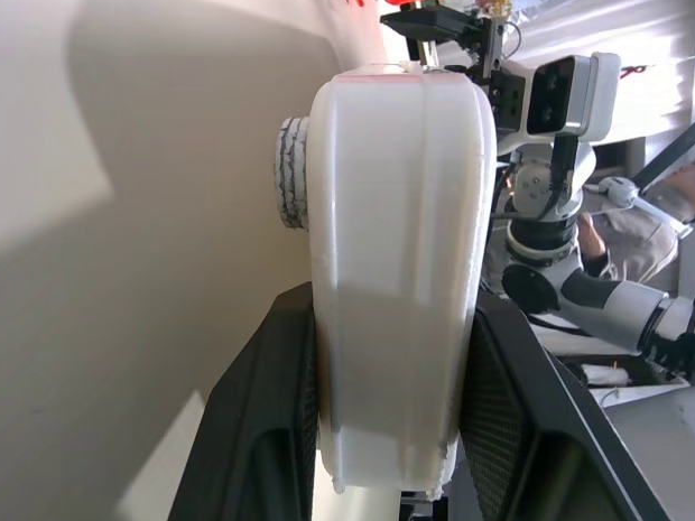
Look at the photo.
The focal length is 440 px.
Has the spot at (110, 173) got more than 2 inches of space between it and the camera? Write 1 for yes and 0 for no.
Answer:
1
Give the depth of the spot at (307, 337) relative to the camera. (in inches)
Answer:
3 inches.
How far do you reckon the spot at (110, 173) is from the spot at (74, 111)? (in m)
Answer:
0.01 metres.
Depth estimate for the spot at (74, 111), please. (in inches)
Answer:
3 inches.
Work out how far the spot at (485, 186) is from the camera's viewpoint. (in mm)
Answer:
63 millimetres.
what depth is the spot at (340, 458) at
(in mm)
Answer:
81 millimetres.
